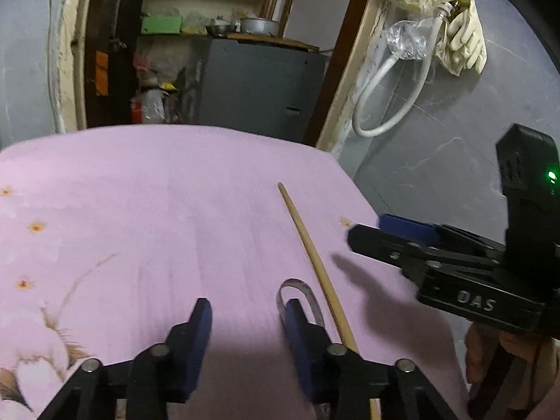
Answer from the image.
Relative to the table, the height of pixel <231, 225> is 0 millimetres.
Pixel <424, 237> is 42 millimetres above the table.
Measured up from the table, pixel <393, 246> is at 51 millimetres.
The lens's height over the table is 123 millimetres.
